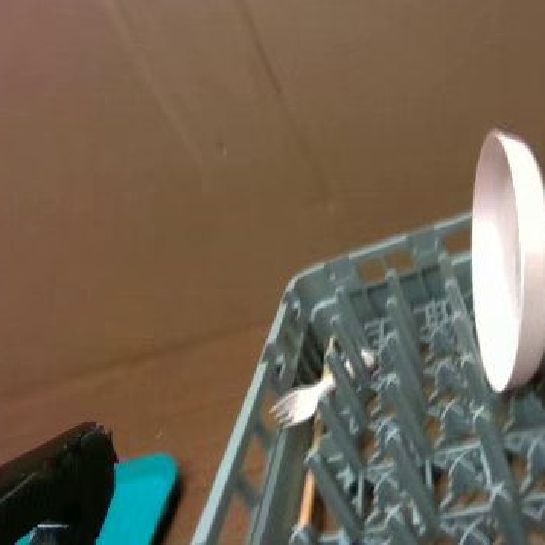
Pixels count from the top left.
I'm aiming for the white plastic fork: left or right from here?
left
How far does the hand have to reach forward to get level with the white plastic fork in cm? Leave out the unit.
24.8
